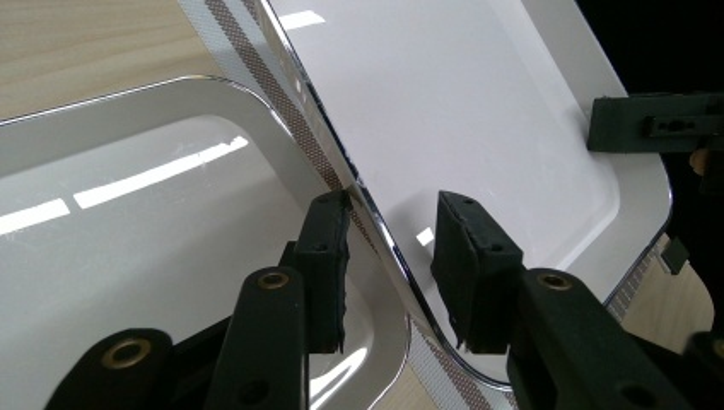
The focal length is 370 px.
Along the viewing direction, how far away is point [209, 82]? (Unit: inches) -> 6.5 in
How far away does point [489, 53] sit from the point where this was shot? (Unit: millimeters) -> 171 mm
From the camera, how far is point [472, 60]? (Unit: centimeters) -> 16.7 cm
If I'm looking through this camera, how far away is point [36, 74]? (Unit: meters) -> 0.153 m
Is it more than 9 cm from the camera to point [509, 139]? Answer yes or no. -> yes
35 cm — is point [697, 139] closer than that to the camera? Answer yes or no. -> yes
